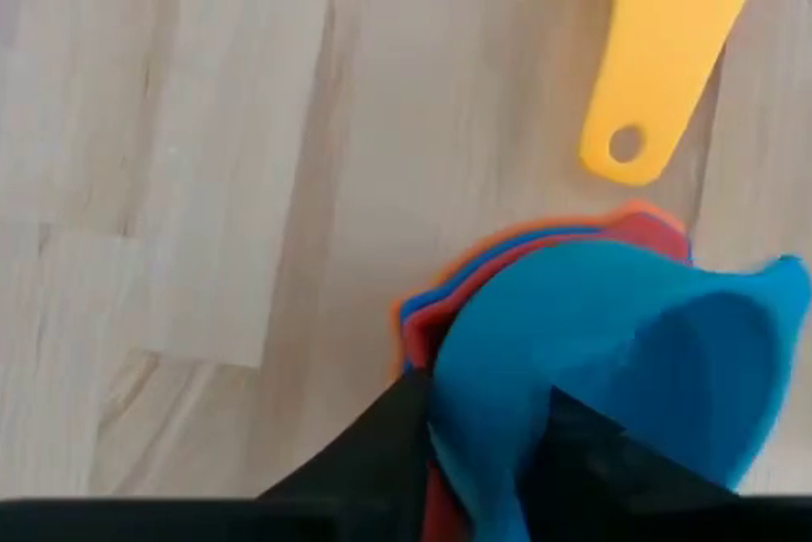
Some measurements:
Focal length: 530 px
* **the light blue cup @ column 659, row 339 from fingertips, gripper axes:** right 4.2 cm; up 0.6 cm; forward 1.0 cm
